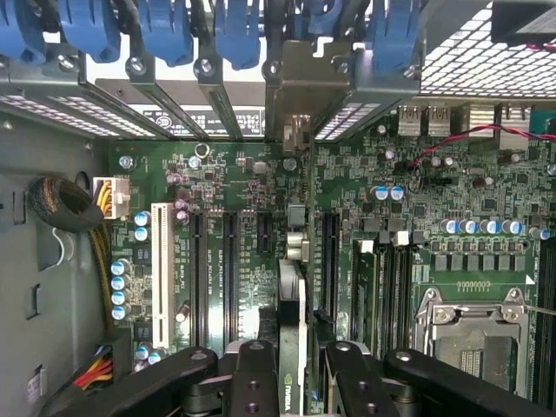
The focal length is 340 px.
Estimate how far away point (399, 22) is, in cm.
8.6
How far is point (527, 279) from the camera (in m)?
0.221
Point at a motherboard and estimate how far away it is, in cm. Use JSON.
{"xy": [420, 258], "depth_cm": 21.7}
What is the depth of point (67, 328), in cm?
17.7
